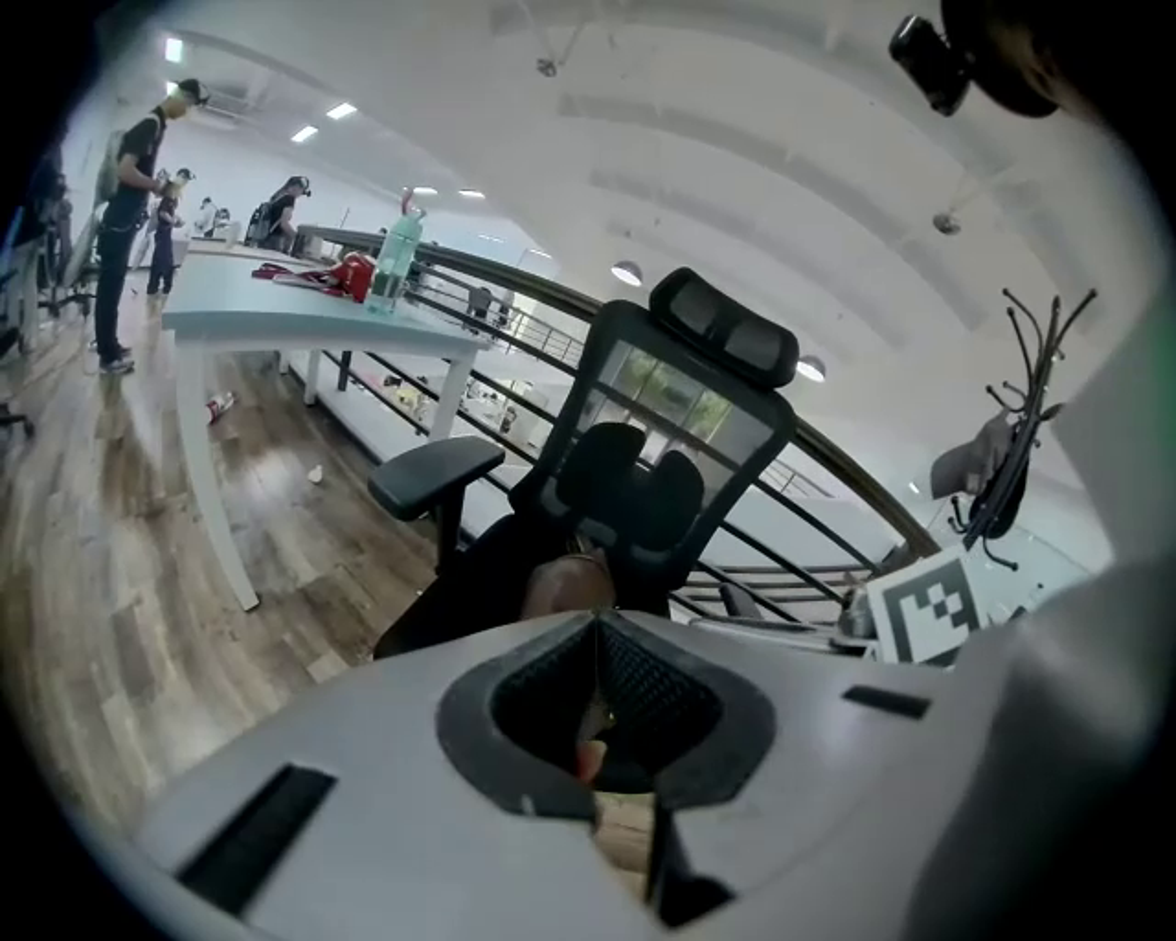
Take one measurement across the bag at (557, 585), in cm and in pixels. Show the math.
Physical size ≈ 14.1 cm
Edge pixels: (526, 589), (610, 579)
Size in pixels = √((610 - 526)² + (589 - 579)²) = 85 px
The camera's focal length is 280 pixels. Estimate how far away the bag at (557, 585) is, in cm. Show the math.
Distance = focal length · physical size / size in pixels = 280 · 14.1 / 85 = 46.4 cm
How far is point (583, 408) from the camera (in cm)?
57.7
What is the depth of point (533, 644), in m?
0.080
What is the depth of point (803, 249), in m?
2.239
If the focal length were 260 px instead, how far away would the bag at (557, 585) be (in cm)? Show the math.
Distance = focal length · physical size / size in pixels = 260 · 14.1 / 85 = 43.1 cm
